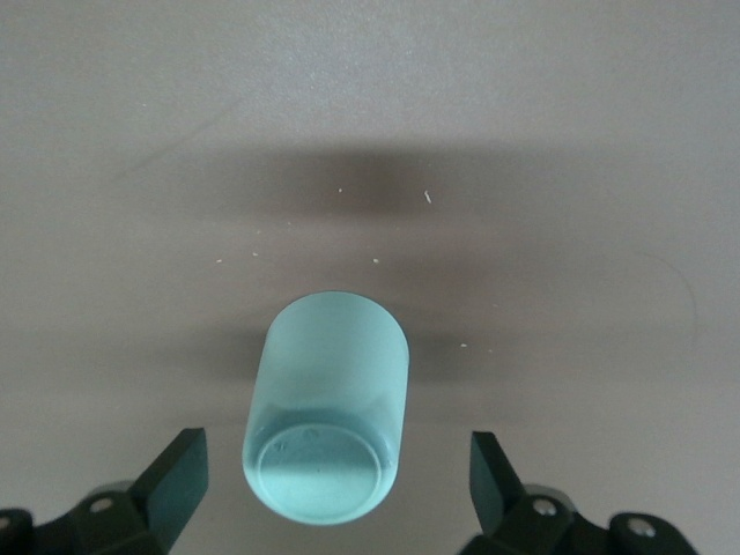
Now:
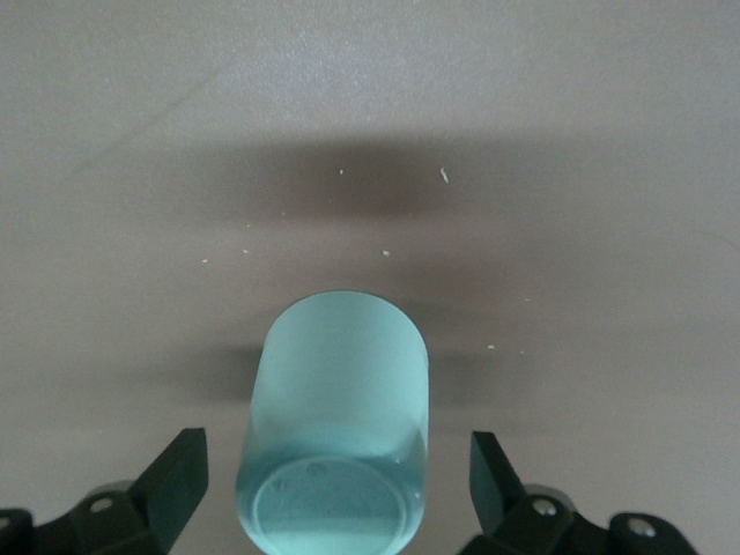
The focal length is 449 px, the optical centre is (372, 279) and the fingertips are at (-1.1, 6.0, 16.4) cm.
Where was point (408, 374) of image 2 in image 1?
[391, 364]
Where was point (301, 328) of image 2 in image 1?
[300, 323]
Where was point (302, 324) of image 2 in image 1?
[301, 319]
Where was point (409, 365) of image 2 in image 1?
[392, 357]
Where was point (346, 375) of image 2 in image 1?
[338, 363]
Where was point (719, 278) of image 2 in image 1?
[660, 292]
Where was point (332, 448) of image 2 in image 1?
[324, 419]
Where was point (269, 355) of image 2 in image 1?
[272, 345]
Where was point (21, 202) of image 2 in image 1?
[64, 205]
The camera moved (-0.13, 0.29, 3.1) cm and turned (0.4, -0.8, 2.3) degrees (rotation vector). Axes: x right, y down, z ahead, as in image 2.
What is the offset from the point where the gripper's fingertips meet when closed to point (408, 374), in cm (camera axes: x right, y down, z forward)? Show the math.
Same point in image 1: (391, 364)
Lens distortion: small
Corrected for the turn = (391, 364) rotated by (-0.4, 0.8, -2.3) degrees = (401, 366)
Parallax in y = 366 - 374 = -8 px, too small to triangulate
Estimated depth ≈ 16.6 cm
Right of the camera = (x - centre x) * depth / focal length = (408 - 372) * 16.6 / 449 = 1.3 cm
Down from the camera = (y - centre y) * depth / focal length = (374 - 279) * 16.6 / 449 = 3.5 cm
From the fingertips = (right, down, depth) - fingertips = (1.3, 3.5, 16.6) - (-1.1, 6.0, 16.4) = (2.4, -2.5, 0.2) cm
Between the fingers? no
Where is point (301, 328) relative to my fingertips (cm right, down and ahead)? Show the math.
Same point in image 1: (300, 323)
Lens distortion: small
Corrected for the turn = (300, 323) rotated by (-0.4, 0.8, -2.3) degrees = (308, 329)
Parallax in x = 308 - 301 = 7 px, too small to triangulate
Estimated depth ≈ 17.6 cm
Right of the camera = (x - centre x) * depth / focal length = (301 - 372) * 17.6 / 449 = -2.8 cm
Down from the camera = (y - centre y) * depth / focal length = (328 - 279) * 17.6 / 449 = 1.9 cm
From the fingertips = (right, down, depth) - fingertips = (-2.8, 1.9, 17.6) - (-1.1, 6.0, 16.4) = (-1.7, -4.1, 1.2) cm
Between the fingers? no
